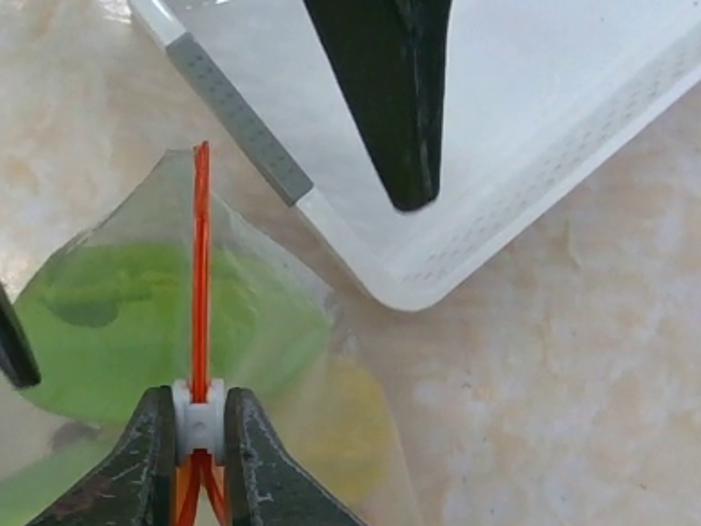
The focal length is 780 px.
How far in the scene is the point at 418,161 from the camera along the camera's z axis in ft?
0.539

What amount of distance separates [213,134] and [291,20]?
0.070 metres

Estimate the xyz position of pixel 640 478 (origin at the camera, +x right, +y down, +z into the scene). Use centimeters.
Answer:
(14.3, 10.8, 40.9)

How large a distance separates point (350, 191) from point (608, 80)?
14.8 centimetres

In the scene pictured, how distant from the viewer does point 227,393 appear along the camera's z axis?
14.0 cm

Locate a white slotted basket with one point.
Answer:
[545,190]

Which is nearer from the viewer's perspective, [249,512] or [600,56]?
[249,512]

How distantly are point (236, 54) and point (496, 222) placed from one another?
151mm

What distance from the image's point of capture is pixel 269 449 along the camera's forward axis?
11.1 centimetres

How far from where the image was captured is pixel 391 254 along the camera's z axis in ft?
1.297

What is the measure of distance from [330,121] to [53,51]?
0.143 m

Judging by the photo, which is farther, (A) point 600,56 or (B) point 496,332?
(A) point 600,56

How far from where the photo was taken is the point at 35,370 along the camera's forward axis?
0.144 m

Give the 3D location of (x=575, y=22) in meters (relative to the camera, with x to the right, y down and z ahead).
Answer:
(0.114, -0.124, 0.431)

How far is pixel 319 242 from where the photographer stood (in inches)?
15.38

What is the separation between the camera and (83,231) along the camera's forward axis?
367 millimetres

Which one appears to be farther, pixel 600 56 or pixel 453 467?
pixel 600 56

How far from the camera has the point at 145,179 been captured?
374 mm
